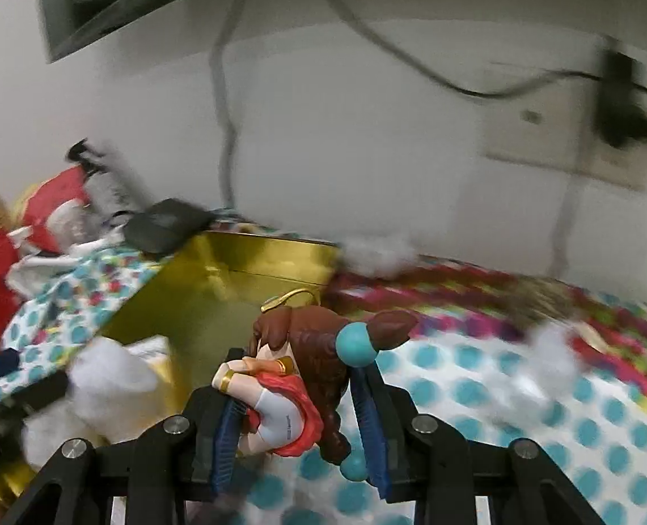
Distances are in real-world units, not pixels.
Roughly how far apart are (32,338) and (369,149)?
450 millimetres

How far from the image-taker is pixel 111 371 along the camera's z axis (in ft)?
0.553

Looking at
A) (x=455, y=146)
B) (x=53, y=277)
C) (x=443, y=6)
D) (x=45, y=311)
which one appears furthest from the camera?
(x=53, y=277)

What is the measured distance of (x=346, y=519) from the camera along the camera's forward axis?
16.3cm

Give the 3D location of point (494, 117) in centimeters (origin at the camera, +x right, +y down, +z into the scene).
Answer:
(15.0, -12.6, 25.8)

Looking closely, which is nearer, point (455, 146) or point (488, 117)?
point (488, 117)

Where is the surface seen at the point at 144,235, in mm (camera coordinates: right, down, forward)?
(-240, -37, 425)

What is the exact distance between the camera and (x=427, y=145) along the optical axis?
30.5cm

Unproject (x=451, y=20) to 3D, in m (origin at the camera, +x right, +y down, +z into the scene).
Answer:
(0.111, -0.203, 0.227)

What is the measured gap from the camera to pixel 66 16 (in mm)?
261

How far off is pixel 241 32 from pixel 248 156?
0.153 meters

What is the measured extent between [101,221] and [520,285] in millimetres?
564

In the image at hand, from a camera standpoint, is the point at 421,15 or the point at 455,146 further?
the point at 455,146

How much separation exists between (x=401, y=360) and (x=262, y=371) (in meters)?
0.186

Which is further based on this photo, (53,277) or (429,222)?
(53,277)

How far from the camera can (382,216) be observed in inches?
14.63

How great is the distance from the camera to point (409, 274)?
34.4 centimetres

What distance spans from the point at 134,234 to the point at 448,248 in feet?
1.316

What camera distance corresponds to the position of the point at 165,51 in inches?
13.99

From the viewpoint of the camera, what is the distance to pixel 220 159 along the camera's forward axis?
0.424 metres

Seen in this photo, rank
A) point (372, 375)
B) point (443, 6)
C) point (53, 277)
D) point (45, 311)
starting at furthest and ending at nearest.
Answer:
point (53, 277)
point (45, 311)
point (443, 6)
point (372, 375)

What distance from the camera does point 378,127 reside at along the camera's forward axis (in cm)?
31.7

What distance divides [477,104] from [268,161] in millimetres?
241
